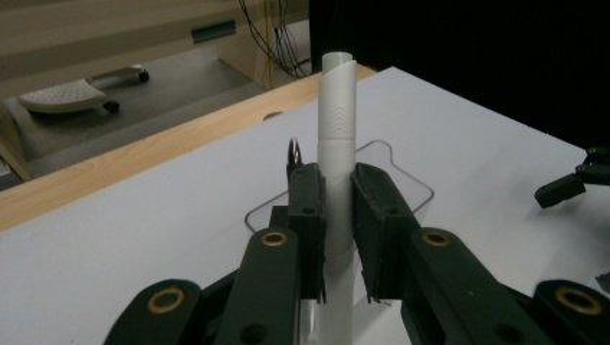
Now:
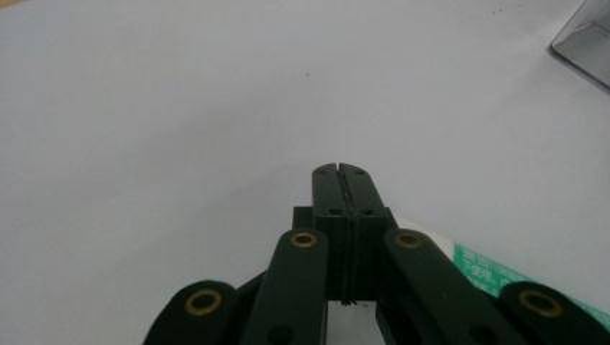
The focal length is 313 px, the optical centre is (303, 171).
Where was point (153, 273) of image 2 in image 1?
out of view
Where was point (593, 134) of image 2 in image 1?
out of view
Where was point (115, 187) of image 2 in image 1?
out of view
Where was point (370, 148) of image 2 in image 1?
out of view
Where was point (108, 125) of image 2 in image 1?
out of view
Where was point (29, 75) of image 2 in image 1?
out of view
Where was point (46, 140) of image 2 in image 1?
out of view
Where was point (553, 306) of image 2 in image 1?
on the gripper
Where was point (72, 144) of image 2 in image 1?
out of view
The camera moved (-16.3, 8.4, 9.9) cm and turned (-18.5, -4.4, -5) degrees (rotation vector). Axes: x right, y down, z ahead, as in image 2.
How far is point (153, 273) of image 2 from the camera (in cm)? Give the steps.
Same point in image 1: out of view, so can't triangulate
Depth by eye ≈ 12.1 cm
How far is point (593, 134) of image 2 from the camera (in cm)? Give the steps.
Same point in image 1: out of view, so can't triangulate
Depth by eye ≈ 15.3 cm
